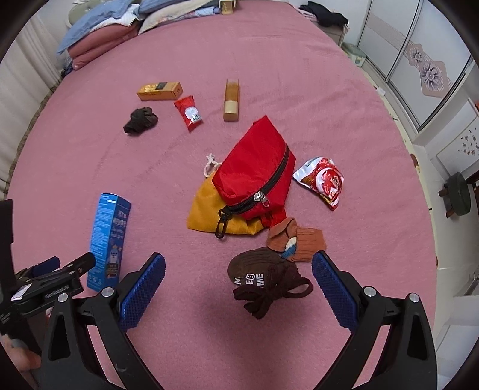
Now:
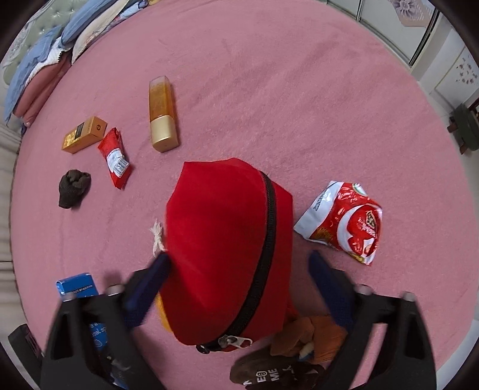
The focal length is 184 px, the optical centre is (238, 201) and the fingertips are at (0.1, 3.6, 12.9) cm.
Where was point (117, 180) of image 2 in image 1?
[190, 124]
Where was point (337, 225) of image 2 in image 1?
[316, 175]
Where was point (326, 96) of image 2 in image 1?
[327, 122]
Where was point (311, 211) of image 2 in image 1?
[303, 167]
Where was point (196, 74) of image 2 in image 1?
[256, 86]
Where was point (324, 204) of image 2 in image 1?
[311, 165]
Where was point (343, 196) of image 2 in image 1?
[322, 162]
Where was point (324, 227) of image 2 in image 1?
[309, 176]
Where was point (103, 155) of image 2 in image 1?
[178, 108]
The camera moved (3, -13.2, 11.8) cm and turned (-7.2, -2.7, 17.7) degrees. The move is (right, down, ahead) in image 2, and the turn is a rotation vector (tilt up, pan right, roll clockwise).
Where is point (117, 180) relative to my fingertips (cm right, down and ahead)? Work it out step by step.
In image 1: (190, 124)
Lens distortion: too large to triangulate
Estimated depth ≈ 20.1 cm
Right of the camera ≈ -15.8 cm
Down from the camera ≈ -2.8 cm
From the fingertips = (right, down, depth) - fingertips = (-15.8, -2.8, 20.1) - (0.1, 3.6, 12.9) = (-15.9, -6.4, 7.2) cm
Between the fingers? no
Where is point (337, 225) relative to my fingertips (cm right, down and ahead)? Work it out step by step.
In image 1: (316, 175)
Lens distortion: too large to triangulate
Estimated depth ≈ 13.9 cm
Right of the camera ≈ 8.4 cm
Down from the camera ≈ 2.0 cm
From the fingertips = (right, down, depth) - fingertips = (8.4, 2.0, 13.9) - (0.1, 3.6, 12.9) = (8.3, -1.6, 1.0) cm
Between the fingers? no
